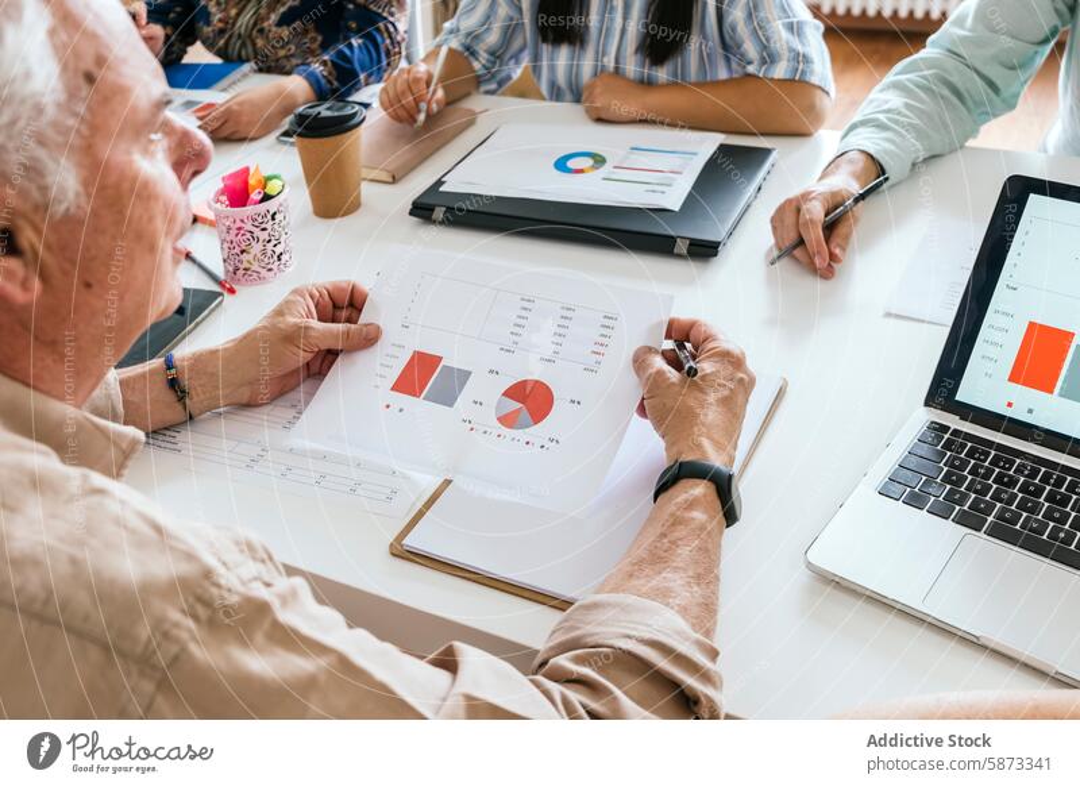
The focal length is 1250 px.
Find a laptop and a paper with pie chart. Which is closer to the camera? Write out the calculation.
Laptop: pixel (623, 223), depth ≈ 116.7 cm
Paper with pie chart: pixel (492, 377), depth ≈ 97.2 cm
Comparison: 97.2 < 116.7
Closer to the camera: paper with pie chart
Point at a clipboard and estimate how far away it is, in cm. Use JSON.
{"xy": [536, 593], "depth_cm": 85.6}
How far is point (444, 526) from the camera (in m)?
0.900
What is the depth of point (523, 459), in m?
0.928
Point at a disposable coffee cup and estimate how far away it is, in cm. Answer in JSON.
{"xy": [331, 154], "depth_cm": 122.1}
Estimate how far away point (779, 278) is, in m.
1.115
